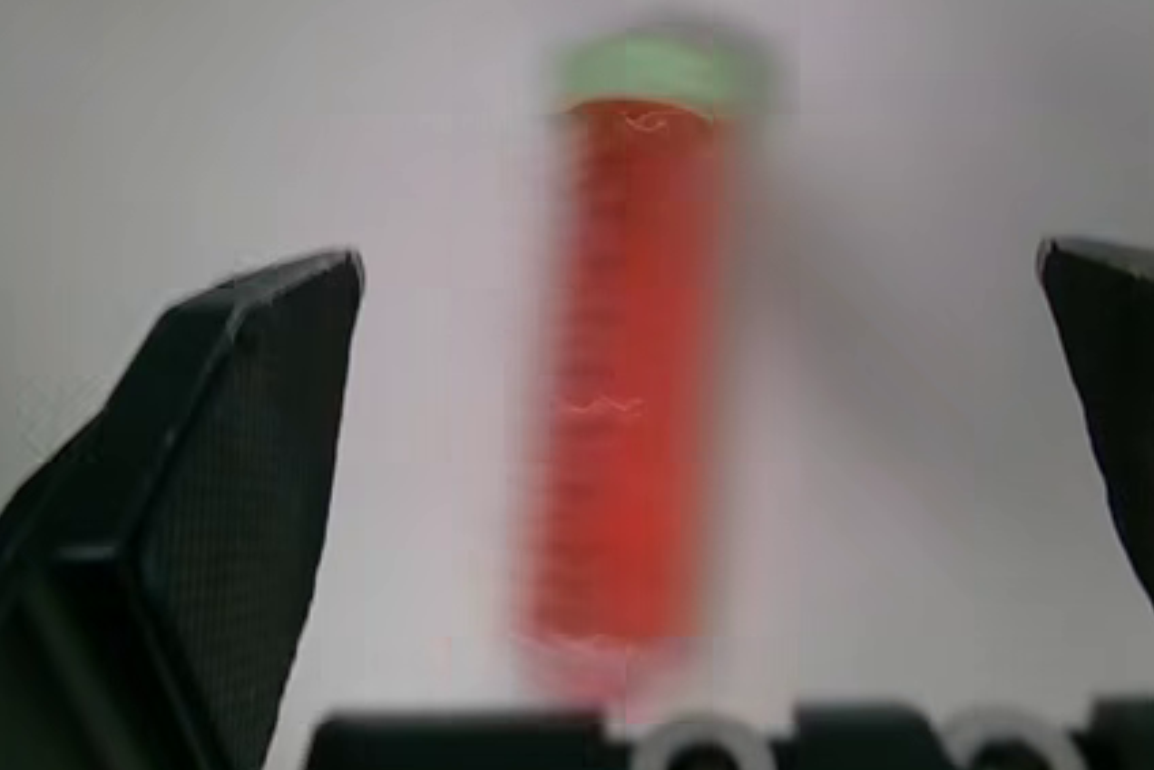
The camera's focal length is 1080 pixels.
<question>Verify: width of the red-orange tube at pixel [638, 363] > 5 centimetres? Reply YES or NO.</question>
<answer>NO</answer>
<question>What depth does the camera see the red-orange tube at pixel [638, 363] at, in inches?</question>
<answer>7.0 inches</answer>
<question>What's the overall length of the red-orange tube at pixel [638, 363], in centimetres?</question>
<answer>10.9 centimetres</answer>
